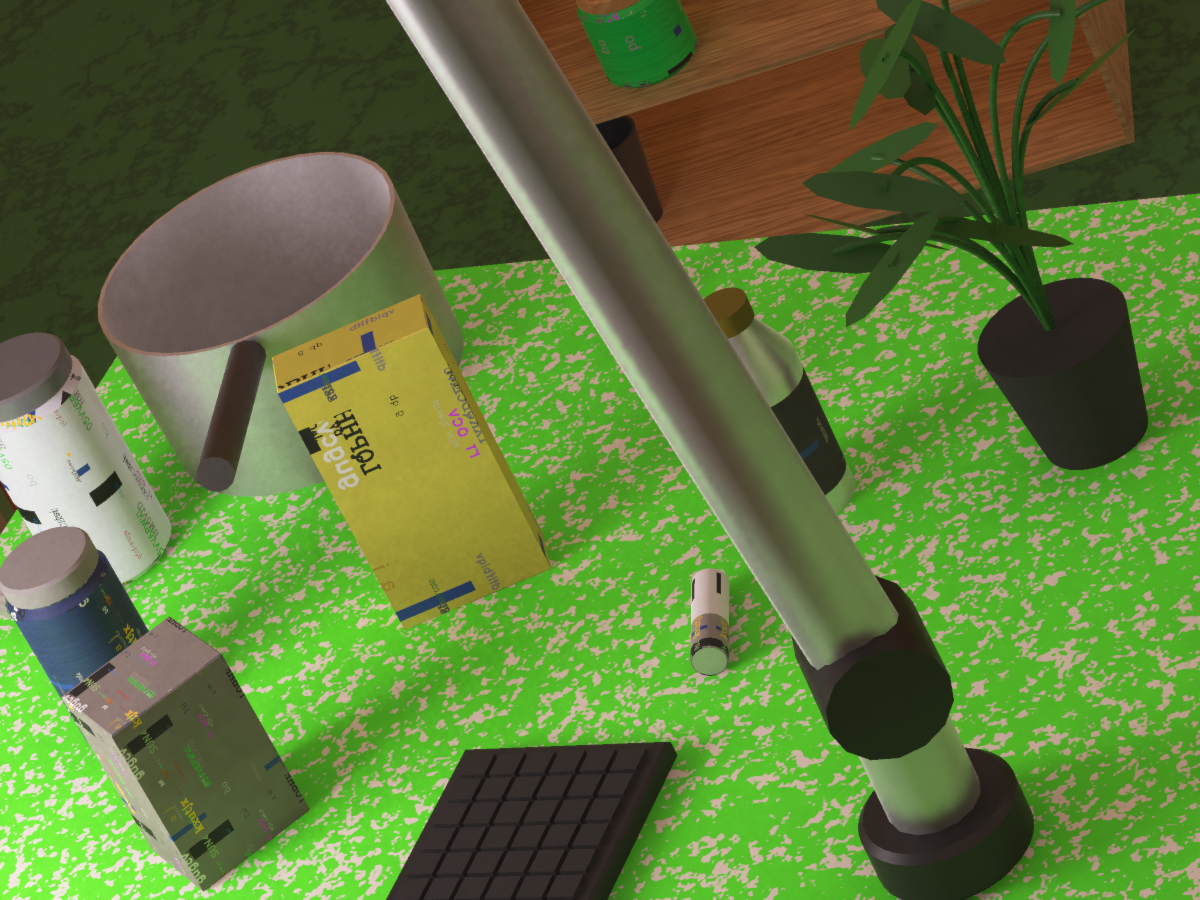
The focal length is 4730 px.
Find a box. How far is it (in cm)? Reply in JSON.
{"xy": [411, 461], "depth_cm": 266.5}
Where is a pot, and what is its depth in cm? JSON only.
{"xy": [248, 285], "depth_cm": 302.2}
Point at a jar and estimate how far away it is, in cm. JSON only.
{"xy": [73, 457], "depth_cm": 282.3}
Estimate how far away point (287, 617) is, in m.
2.78
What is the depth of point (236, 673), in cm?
275.8
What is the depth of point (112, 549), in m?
2.86
